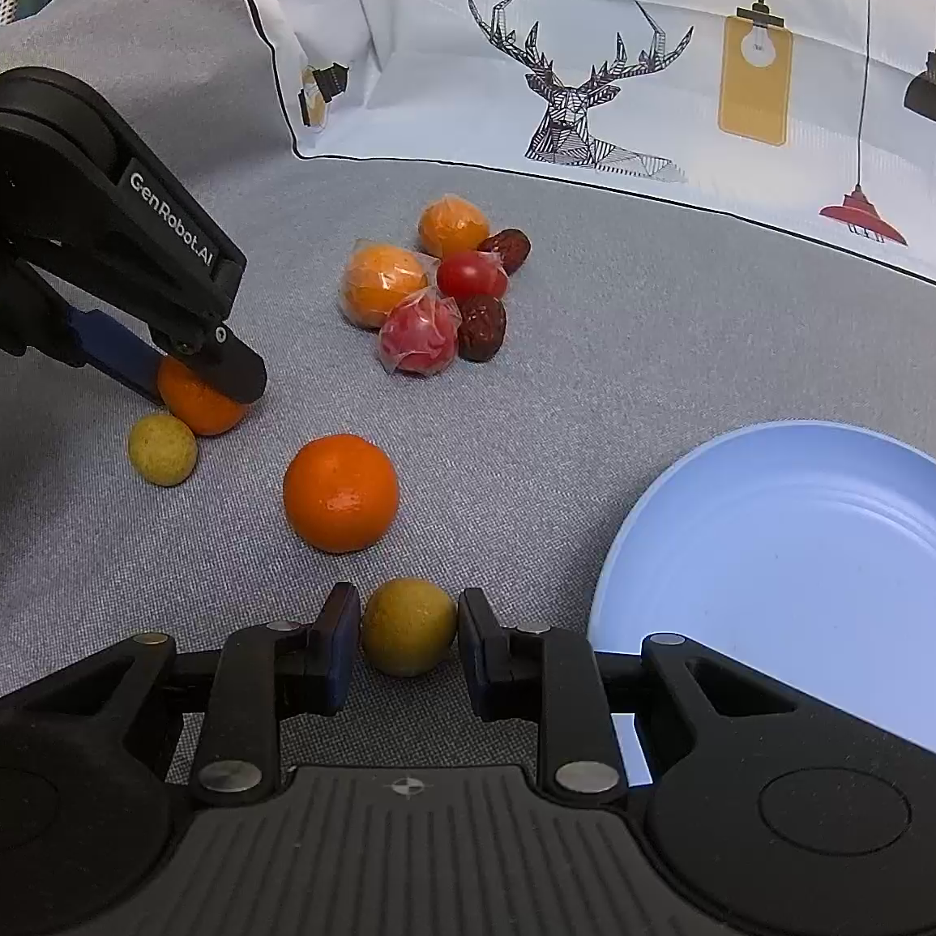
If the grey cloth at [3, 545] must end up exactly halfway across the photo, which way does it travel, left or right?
right
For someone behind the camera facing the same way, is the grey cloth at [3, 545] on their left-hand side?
yes
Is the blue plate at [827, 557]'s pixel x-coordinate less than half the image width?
no
